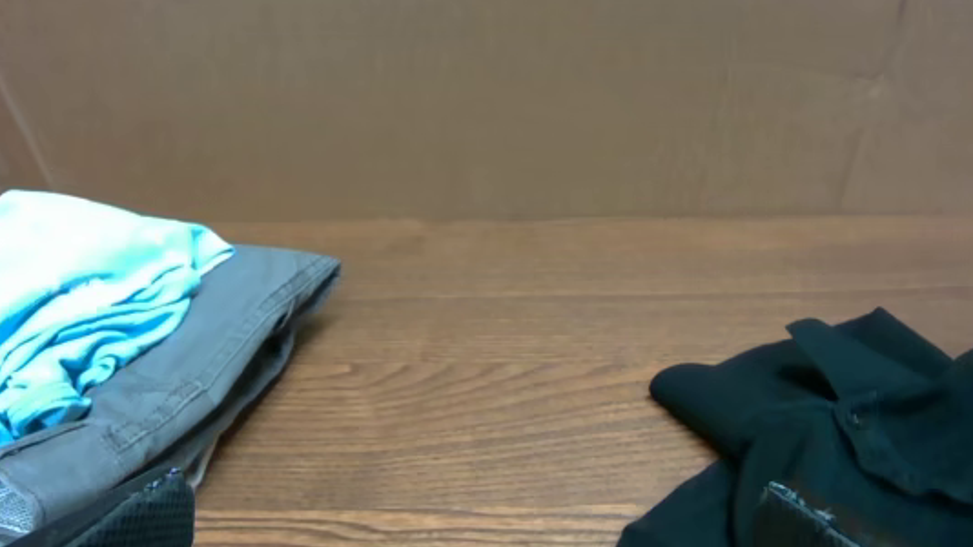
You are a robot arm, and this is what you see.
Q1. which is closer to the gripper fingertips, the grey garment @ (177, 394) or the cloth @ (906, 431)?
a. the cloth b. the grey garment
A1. b

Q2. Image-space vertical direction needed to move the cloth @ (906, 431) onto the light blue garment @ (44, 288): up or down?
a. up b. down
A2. a

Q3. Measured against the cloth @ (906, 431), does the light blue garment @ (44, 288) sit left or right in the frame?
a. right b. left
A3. b

